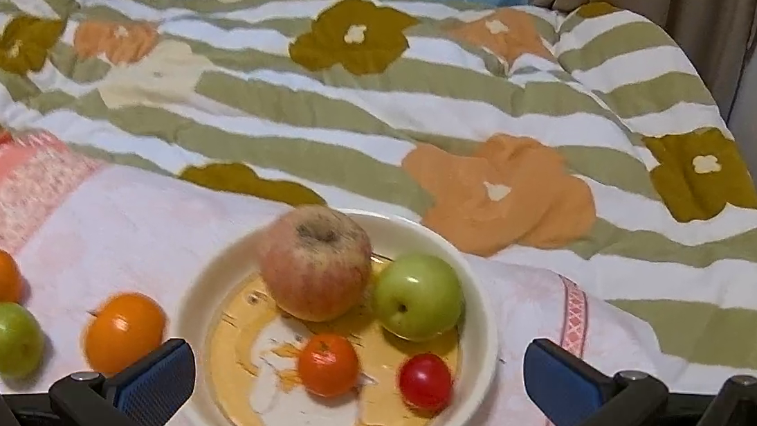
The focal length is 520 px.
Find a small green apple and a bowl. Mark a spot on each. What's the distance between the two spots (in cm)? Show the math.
Small green apple: at (418, 291), depth ≈ 29.6 cm
Bowl: at (395, 237), depth ≈ 36.5 cm
Offset across the image ≈ 3.0 cm
Depth offset = 36.5 - 29.6 = 6.9 cm
Distance = sqrt(offset across the image^2 + depth offset^2) = sqrt(3.0^2 + 6.9^2) = 7.5 cm
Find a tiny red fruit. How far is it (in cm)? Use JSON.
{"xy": [425, 375], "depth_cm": 27.8}
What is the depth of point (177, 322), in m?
0.30
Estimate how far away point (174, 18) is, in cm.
115.6
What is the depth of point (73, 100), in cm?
96.1
